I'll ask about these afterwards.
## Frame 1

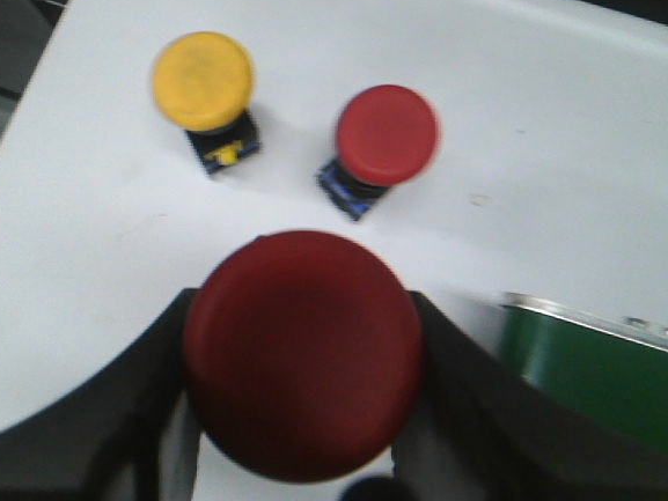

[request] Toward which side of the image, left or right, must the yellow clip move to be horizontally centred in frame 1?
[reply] Right.
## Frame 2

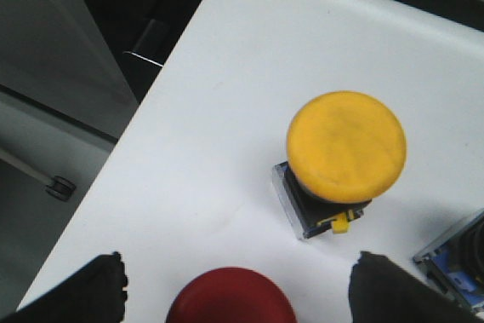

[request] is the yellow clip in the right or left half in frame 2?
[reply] Right.
